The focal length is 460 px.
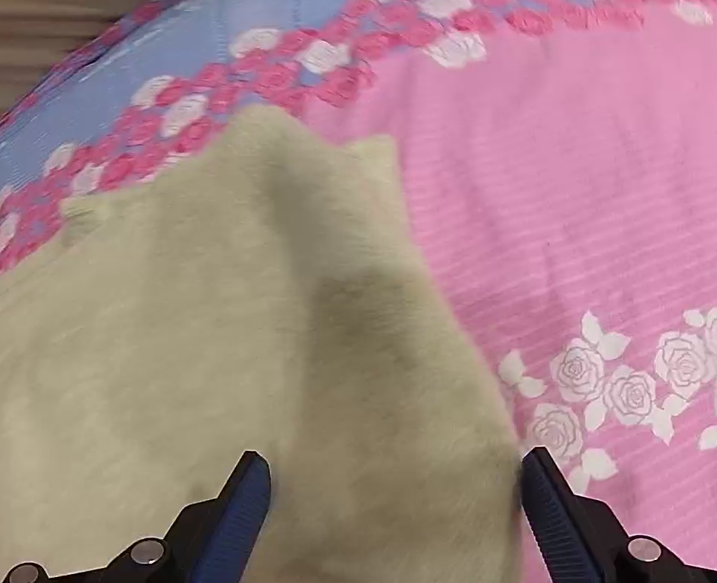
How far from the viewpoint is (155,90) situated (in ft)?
1.048

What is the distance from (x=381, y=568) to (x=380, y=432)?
0.037m

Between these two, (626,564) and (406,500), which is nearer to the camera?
(626,564)

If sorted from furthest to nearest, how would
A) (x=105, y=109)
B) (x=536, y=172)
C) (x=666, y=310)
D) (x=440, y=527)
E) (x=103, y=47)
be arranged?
(x=103, y=47)
(x=105, y=109)
(x=536, y=172)
(x=666, y=310)
(x=440, y=527)

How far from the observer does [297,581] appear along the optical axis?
0.376 ft

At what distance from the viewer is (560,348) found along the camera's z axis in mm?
162

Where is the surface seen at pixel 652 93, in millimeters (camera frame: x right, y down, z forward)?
(160, -117, 203)

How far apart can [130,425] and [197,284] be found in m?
0.065

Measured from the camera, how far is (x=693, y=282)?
15.7 centimetres

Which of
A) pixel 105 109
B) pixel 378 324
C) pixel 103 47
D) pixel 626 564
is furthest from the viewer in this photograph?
pixel 103 47

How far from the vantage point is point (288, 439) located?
0.136 m

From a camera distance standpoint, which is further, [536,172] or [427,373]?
[536,172]

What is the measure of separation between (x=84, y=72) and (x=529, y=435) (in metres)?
0.549

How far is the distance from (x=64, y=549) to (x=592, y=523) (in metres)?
0.199

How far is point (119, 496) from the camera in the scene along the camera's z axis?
151mm

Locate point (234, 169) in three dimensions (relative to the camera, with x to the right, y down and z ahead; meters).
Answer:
(-0.057, -0.057, 0.202)

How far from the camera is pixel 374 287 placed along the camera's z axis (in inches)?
5.36

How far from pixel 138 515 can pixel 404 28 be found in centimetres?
30.6

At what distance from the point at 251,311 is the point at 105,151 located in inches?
9.44

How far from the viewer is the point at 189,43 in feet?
1.092

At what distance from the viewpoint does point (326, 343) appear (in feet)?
0.466

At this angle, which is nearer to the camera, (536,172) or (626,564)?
(626,564)

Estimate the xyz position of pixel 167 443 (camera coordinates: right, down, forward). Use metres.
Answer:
(-0.073, 0.055, 0.156)
